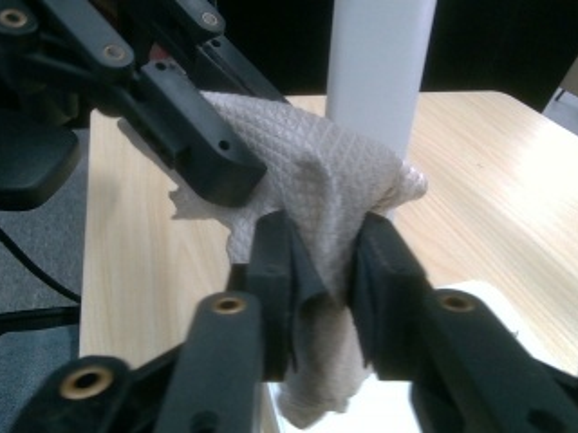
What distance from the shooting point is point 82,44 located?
10.7 centimetres

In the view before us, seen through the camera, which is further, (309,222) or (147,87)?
(147,87)

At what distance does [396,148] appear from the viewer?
16.3 cm

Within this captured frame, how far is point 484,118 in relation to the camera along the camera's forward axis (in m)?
0.533

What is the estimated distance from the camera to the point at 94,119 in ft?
1.331

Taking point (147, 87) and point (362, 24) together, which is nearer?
point (147, 87)

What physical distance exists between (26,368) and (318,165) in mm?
294

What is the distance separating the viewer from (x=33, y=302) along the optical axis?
3.001ft

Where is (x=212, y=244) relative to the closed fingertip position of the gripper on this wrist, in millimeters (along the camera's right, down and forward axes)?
(-65, 14, 179)

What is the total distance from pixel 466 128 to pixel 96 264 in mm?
451

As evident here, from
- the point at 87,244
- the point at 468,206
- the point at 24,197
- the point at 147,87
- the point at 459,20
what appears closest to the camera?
the point at 147,87

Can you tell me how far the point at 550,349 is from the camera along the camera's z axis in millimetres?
258

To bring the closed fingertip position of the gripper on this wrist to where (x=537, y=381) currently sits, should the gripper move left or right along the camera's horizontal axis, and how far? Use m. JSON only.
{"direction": "right", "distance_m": 0.023}

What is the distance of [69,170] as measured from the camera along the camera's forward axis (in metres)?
0.272

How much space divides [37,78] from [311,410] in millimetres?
121

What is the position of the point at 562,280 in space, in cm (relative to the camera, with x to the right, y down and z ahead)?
(21.5, 5.0, 30.9)

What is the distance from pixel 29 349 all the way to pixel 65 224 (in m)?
0.955

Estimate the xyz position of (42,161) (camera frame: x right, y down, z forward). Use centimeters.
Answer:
(-16.2, -3.6, 25.5)

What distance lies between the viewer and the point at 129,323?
234 millimetres

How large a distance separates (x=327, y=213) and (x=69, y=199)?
1.309m

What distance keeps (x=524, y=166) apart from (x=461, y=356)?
46.7cm

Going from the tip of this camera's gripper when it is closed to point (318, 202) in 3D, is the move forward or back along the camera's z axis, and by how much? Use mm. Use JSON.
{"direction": "back", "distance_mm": 20}

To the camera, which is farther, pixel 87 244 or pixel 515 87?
pixel 515 87

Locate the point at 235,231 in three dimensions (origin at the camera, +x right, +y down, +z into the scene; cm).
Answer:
(-1.5, 0.4, 11.2)

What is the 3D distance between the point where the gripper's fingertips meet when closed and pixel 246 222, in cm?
2.0

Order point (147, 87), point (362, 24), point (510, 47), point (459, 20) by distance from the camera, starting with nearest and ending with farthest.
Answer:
1. point (147, 87)
2. point (362, 24)
3. point (459, 20)
4. point (510, 47)

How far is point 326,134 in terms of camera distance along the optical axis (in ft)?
0.309
